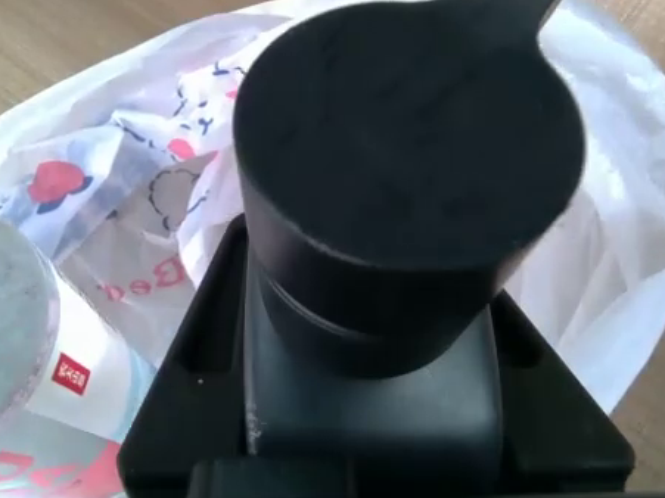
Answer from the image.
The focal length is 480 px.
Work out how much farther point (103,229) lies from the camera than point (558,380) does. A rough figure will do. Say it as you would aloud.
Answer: One hundred seventy-six millimetres.
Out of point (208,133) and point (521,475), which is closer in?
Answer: Point (521,475).
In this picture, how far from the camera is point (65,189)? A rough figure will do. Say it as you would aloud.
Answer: Two hundred twenty-eight millimetres.
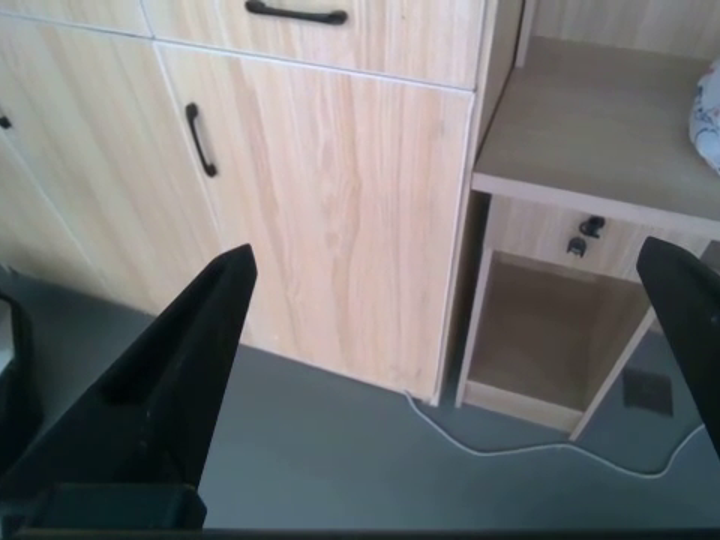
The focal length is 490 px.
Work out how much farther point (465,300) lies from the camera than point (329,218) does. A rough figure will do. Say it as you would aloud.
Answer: One hundred thirty-nine millimetres.
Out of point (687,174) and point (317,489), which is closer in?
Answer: Point (687,174).
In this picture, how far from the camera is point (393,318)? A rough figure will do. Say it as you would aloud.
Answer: Eight hundred nineteen millimetres.
